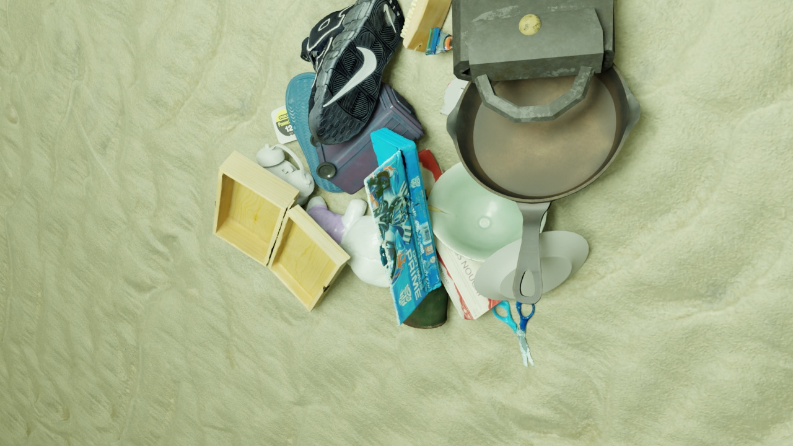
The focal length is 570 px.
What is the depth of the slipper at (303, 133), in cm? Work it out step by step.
Edges: (299, 73), (328, 191)
Real size across the view: about 20.3 cm
Apparent size = sqrt((328 - 299)^2 + (191 - 73)^2) = 122 px
Depth = focal length * real size / apparent size = 570 * 20.3 / 122 = 94.8 cm
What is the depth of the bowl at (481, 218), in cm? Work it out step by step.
Edges: (435, 181), (518, 239)
Real size across the view: about 15.4 cm
Apparent size = sqrt((518 - 435)^2 + (239 - 181)^2) = 101 px
Depth = focal length * real size / apparent size = 570 * 15.4 / 101 = 86.9 cm
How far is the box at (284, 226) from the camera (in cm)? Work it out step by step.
Edges: (218, 172), (341, 271)
Real size across the view: about 27.5 cm
Apparent size = sqrt((341 - 218)^2 + (271 - 172)^2) = 158 px
Depth = focal length * real size / apparent size = 570 * 27.5 / 158 = 99.2 cm
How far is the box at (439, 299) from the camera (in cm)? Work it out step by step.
Edges: (392, 131), (430, 328)
Real size across the view: about 28.6 cm
Apparent size = sqrt((430 - 392)^2 + (328 - 131)^2) = 201 px
Depth = focal length * real size / apparent size = 570 * 28.6 / 201 = 81.1 cm
